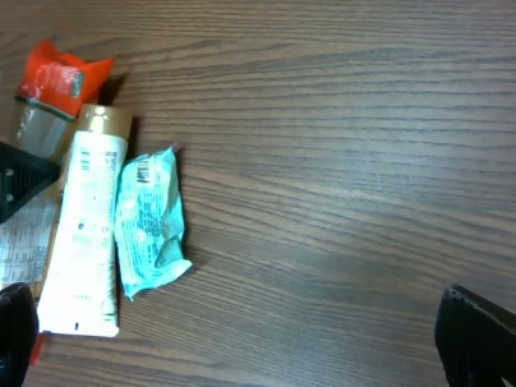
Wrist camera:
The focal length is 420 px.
### Rotate the picture 90 degrees clockwise: which edge, top or bottom, is the green packet at (153, 265) now closer to?
top

### If the photo were rotated 90 degrees clockwise, would the green packet at (153, 265) appear below or above the orange packet at (63, 81)?
below

### Is the cream tube at (77, 304) closer to the image's left edge than to its right edge?
yes

### Suppose a camera move to centre the cream tube at (77, 304) is too large. Which side of centre will the cream tube at (77, 304) end up on, left or right?
right

